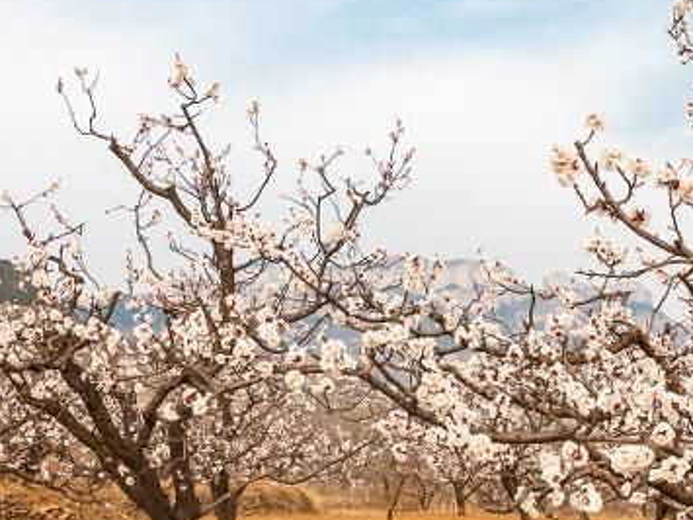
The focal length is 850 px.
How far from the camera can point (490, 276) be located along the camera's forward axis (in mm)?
8798

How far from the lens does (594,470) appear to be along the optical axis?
614 centimetres

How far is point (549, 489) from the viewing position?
6.37 meters

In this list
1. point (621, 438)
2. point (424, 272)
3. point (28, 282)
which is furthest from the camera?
point (28, 282)

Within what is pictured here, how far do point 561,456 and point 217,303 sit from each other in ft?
17.1

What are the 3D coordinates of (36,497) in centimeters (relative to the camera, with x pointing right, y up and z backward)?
(-1080, -824, -3002)

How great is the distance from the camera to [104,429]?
31.1ft

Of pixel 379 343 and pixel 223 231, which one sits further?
pixel 223 231

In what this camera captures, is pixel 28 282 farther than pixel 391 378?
Yes

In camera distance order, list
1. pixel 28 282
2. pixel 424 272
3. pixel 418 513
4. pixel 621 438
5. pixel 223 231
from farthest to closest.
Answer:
pixel 418 513 → pixel 28 282 → pixel 223 231 → pixel 424 272 → pixel 621 438

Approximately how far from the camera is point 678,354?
908cm

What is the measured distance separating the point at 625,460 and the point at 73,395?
8141mm

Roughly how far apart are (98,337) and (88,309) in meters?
1.27

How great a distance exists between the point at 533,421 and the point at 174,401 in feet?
13.9

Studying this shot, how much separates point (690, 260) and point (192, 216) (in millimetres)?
5666

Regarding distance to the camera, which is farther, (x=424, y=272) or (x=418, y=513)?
(x=418, y=513)

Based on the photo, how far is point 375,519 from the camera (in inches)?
1451

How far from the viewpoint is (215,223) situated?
31.7 feet

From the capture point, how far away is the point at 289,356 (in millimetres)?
6640

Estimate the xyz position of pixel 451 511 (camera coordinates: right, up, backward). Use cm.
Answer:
(580, -1375, -4722)

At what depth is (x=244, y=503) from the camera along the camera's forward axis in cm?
3679

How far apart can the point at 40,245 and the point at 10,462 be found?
586 cm

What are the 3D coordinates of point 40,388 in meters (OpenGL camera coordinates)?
(-3.15, -1.31, -8.81)
